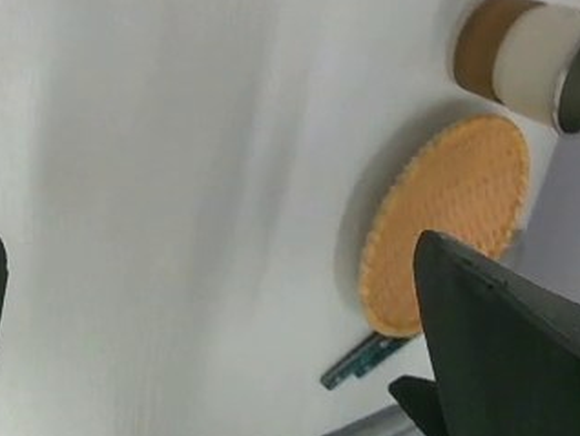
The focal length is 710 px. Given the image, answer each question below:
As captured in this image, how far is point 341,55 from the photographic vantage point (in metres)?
0.404

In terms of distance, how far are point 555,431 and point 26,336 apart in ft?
0.993

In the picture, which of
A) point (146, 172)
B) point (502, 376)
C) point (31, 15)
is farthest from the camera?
point (146, 172)

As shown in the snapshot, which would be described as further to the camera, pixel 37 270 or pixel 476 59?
pixel 476 59

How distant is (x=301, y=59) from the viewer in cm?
38.4

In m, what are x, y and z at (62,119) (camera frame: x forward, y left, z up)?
(0.303, 0.100, 0.043)

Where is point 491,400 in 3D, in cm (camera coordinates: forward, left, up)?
(11.6, -3.0, -2.8)

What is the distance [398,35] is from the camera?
42.9cm

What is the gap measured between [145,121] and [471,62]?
235 millimetres

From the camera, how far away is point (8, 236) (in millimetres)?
313

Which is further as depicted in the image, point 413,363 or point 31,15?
point 413,363

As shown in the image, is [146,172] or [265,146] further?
[265,146]

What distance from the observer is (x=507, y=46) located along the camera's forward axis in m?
0.449

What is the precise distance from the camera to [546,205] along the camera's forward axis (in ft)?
2.258

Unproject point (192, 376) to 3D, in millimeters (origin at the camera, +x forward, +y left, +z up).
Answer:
(451, 62, -99)

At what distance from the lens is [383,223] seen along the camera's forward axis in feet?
1.564

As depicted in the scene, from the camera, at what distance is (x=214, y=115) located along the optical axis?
36.1cm

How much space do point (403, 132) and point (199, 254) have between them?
16.6 cm

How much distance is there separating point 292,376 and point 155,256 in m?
0.193

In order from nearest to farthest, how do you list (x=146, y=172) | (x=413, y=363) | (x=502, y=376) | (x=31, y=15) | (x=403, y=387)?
1. (x=502, y=376)
2. (x=31, y=15)
3. (x=146, y=172)
4. (x=403, y=387)
5. (x=413, y=363)

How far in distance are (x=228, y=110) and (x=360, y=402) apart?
33.9 cm

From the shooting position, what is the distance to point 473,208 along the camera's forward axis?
1.836 ft

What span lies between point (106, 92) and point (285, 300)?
215 millimetres
